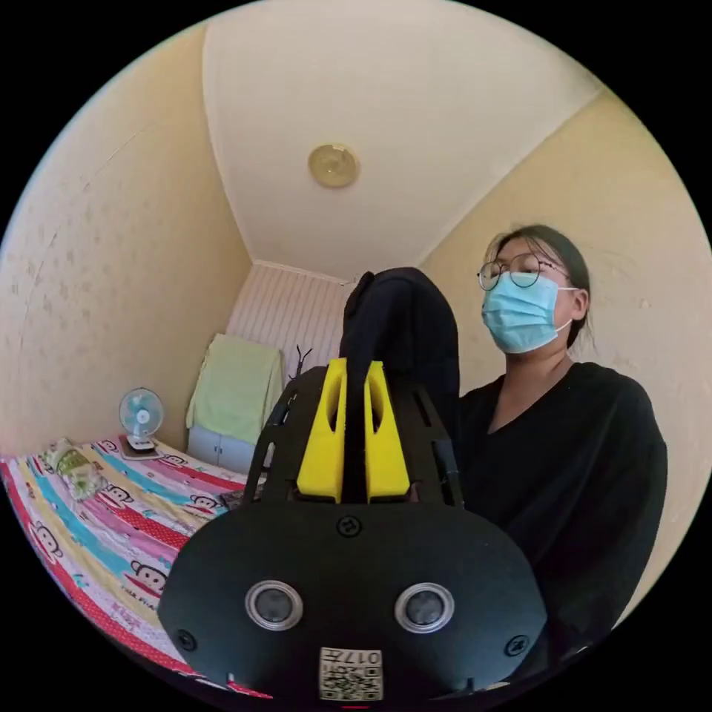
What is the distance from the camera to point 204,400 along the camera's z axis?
7.055ft

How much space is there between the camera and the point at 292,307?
291.9cm

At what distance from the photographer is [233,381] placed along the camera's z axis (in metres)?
2.332

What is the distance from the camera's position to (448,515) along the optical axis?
0.047 meters

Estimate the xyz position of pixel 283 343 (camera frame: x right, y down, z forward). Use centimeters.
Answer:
(-105.4, -28.3, 282.6)

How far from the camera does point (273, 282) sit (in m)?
2.885

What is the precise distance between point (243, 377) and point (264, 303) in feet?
3.750

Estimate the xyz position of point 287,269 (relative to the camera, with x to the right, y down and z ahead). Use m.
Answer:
(-1.112, -1.474, 2.966)

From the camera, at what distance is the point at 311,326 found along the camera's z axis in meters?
2.965

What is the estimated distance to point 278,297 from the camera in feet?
9.456

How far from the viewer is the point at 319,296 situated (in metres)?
3.054

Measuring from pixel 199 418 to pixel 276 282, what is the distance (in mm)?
2206

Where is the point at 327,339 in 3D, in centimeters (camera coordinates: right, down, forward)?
(-45.2, -35.8, 301.2)

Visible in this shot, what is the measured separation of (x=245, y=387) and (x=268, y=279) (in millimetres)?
1666

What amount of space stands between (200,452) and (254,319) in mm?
1937

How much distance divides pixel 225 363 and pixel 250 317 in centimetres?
78.3

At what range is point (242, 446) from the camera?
86.29 inches
